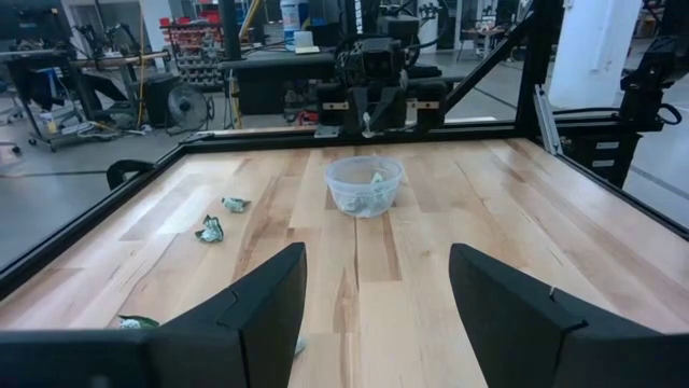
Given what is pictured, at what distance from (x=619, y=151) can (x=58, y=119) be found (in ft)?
14.593

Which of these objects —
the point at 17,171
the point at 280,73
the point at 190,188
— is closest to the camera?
the point at 190,188

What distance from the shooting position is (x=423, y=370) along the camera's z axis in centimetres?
26.7

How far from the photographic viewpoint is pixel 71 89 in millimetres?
3504

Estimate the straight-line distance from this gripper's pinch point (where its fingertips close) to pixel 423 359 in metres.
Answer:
0.205

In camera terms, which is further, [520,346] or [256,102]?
[256,102]

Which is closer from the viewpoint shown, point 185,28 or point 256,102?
point 256,102

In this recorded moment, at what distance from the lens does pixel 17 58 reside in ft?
10.371

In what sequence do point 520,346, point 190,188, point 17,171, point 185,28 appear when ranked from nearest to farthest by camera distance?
point 520,346 → point 190,188 → point 17,171 → point 185,28

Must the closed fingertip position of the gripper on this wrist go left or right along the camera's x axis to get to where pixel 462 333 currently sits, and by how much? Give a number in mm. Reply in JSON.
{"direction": "right", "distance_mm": 88}

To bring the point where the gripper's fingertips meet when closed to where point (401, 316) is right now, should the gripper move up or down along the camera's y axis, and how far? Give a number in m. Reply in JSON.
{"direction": "down", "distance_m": 0.088}

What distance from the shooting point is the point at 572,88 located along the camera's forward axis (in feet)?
10.140

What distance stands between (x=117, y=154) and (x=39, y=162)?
0.655 meters

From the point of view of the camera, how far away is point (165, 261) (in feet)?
1.299

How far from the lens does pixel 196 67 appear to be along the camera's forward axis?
12.979 feet

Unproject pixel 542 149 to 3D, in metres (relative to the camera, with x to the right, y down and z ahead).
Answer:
(0.376, -0.093, 0.669)

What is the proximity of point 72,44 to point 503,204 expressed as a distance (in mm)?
4378

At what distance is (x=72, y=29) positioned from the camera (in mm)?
3388

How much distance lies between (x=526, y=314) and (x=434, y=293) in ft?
0.933

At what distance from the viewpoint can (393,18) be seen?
0.512 meters

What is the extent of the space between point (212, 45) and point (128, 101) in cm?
110.9

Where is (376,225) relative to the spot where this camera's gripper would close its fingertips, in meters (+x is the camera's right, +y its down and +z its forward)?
(0.027, 0.017, 0.339)

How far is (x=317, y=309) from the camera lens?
1.068ft

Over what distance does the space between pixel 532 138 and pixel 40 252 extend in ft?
2.713

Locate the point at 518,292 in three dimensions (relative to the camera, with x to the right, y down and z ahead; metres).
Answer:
(0.035, 0.020, 0.072)

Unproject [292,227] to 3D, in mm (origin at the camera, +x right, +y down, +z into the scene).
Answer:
(-71, 39, 450)

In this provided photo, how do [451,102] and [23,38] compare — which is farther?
[23,38]
